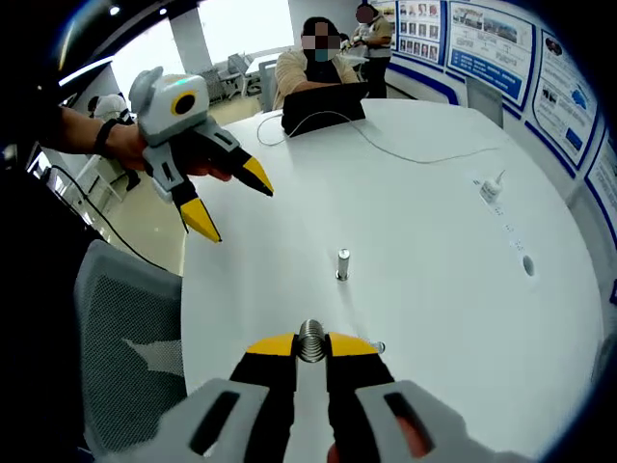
Operator: The person located at (318, 68) further away than the spot at (262, 329)? Return a boolean.
Robot: True
Operator: What's the camera's distance to the spot at (298, 297)? Answer in a sentence.
Robot: The camera is 24.1 cm from the spot at (298, 297).
Operator: Which one is closer to the lens, the spot at (305, 168) or the spot at (279, 139), in this image? Answer in a sentence.
Robot: The nearer one is the spot at (305, 168).
Operator: Order the spot at (300, 307) and the spot at (430, 88) by distance to the camera: which is closest? Answer in a sentence.
Robot: It looks like the spot at (300, 307) is nearer.
Operator: Give me the range from the camera to the spot at (147, 165). Tell me briefly.
Robot: 14.9 cm, roughly.
